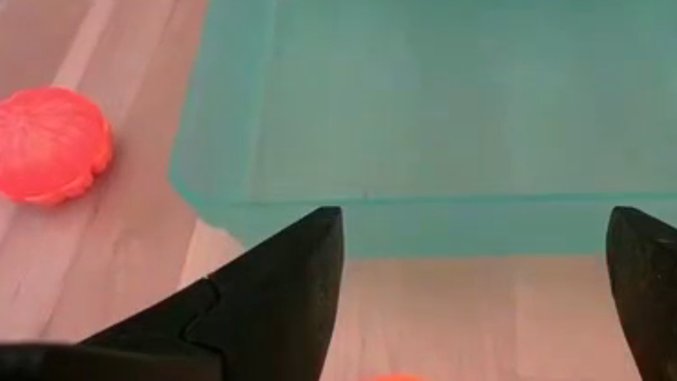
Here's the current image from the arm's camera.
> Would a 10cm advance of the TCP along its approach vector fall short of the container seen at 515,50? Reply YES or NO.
YES
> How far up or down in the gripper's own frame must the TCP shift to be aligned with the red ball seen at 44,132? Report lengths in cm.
2.7cm down
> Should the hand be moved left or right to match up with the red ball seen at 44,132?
left
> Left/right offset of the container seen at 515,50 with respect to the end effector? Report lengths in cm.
3.7cm to the right
